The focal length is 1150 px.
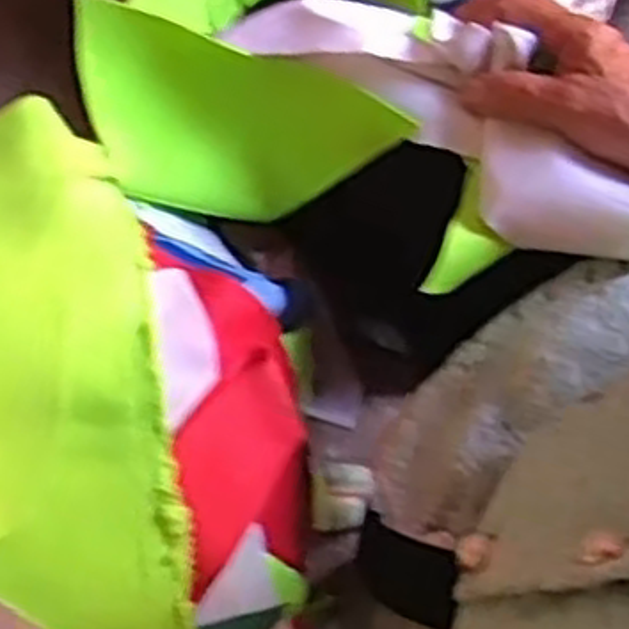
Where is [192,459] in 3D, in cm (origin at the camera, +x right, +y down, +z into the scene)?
(-5.2, 6.1, 50.6)

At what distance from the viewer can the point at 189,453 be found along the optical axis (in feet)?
1.656

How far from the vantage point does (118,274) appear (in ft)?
1.649

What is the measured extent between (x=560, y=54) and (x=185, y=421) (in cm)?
24.3

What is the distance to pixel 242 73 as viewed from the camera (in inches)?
21.81

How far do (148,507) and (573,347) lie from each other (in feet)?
0.624

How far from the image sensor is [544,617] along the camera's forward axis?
35.0 cm

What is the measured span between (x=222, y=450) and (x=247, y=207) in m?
0.132

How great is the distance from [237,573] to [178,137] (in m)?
0.207

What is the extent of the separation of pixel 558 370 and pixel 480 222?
0.079 metres

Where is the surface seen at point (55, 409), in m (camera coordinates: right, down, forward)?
(-0.104, 0.037, 0.477)

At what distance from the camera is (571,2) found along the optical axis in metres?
0.938

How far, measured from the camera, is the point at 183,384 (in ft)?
1.626

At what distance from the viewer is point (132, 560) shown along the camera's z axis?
474 mm

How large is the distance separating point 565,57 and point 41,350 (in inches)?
10.75

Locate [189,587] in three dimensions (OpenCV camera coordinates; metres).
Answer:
(-0.049, 0.107, 0.477)

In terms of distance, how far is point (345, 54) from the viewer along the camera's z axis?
54.3 centimetres

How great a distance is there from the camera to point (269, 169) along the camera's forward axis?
57.2 centimetres
